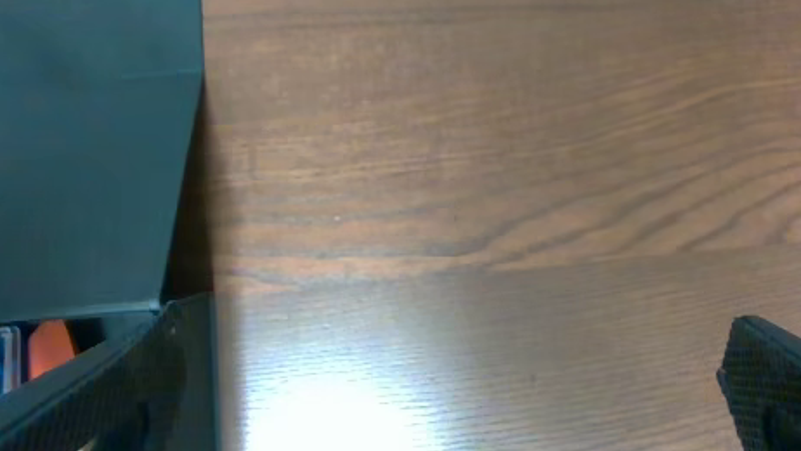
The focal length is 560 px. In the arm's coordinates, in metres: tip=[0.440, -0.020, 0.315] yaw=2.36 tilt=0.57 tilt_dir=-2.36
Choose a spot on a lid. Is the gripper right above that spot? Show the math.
Lid: at (44, 170)
Spot straight below the gripper: (448, 265)
Gap right in the picture ≈ -0.280 m
Gap up in the picture ≈ 0.064 m
Picture right, in the arm's axes = (cos(yaw), sin(yaw)) = (cos(2.36), sin(2.36)) = (-0.710, 0.704)
Picture up, in the arm's axes = (-sin(yaw), cos(yaw)) = (-0.704, -0.710)
Move = gap right × picture right + gap up × picture up = -0.280 × (-0.710, 0.704) + 0.064 × (-0.704, -0.710) = (0.154, -0.243) m
New position = tip + move = (0.440, -0.020) + (0.154, -0.243) = (0.594, -0.263) m
Length of the move = √(0.154² + (-0.243)²) = 0.288 m
Lined up (within 0.02 m)? 0.288 ≥ 0.02, so no
